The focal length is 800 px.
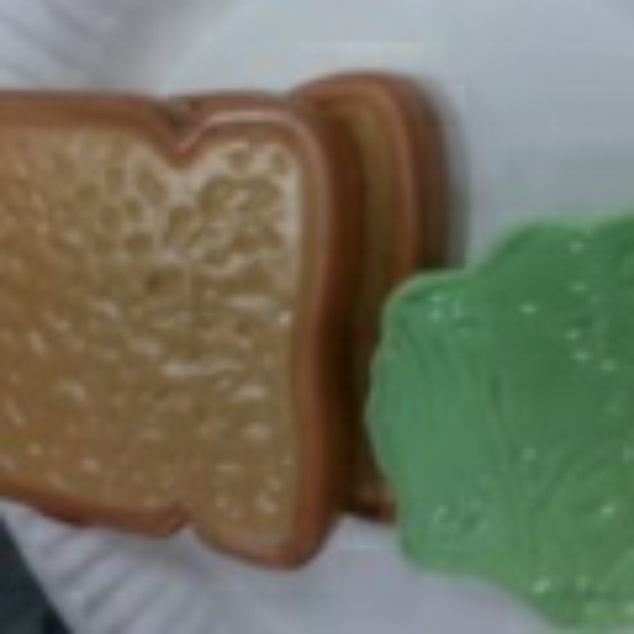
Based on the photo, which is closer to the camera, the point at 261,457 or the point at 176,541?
the point at 261,457

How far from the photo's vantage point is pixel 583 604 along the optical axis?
0.445 ft

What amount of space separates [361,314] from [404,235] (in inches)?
0.60

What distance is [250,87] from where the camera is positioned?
6.10 inches

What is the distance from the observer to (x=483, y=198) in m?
0.137

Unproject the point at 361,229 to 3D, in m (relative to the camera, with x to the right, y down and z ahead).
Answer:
(0.003, -0.018, 0.131)

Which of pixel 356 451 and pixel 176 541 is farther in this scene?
pixel 176 541

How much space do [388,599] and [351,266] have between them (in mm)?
80

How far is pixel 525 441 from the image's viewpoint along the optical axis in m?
0.132

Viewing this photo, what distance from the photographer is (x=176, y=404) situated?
0.144m

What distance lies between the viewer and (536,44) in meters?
0.129

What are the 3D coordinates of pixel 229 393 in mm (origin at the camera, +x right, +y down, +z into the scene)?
(-20, 9, 139)

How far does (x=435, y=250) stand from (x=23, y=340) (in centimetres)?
8.1

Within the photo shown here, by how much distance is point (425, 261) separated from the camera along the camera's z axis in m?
0.135

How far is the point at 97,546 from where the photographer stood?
7.77 inches

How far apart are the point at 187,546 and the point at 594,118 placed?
133mm

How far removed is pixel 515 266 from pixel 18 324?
0.310ft

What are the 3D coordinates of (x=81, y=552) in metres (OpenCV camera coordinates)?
(-0.064, 0.052, 0.199)

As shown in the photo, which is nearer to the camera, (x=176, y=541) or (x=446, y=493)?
(x=446, y=493)

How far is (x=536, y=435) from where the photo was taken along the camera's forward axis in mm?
131
